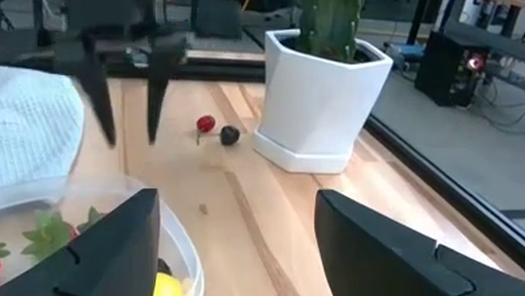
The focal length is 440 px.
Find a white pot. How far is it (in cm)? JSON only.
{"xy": [321, 92], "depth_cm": 44.1}
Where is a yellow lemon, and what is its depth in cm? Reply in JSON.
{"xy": [169, 288], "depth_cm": 25.5}
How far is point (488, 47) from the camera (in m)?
2.99
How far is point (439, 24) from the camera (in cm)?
338.1
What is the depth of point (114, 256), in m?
0.07
